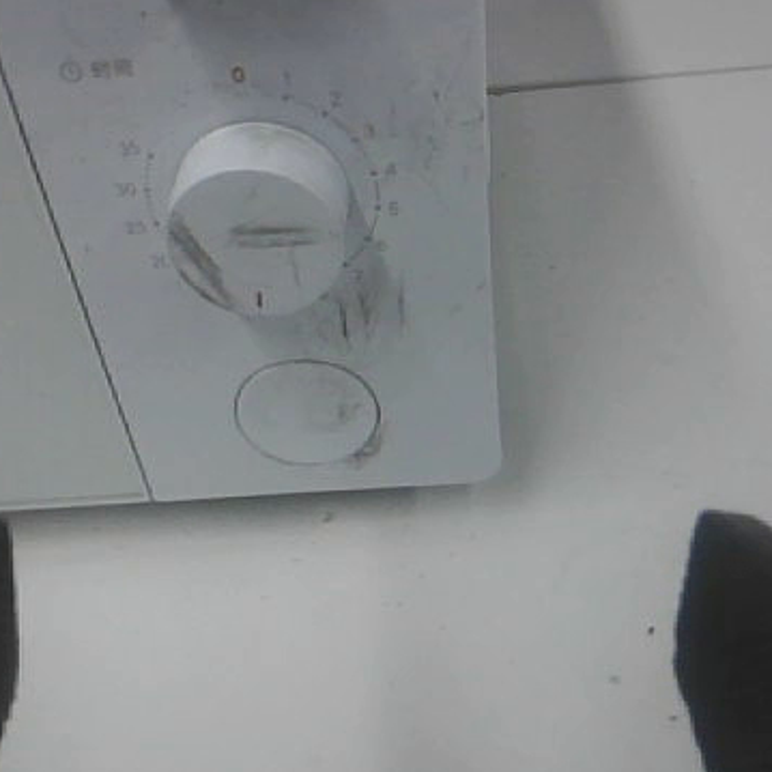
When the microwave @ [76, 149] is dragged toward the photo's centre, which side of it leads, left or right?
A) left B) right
B
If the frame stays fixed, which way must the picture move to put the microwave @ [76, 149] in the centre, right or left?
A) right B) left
A
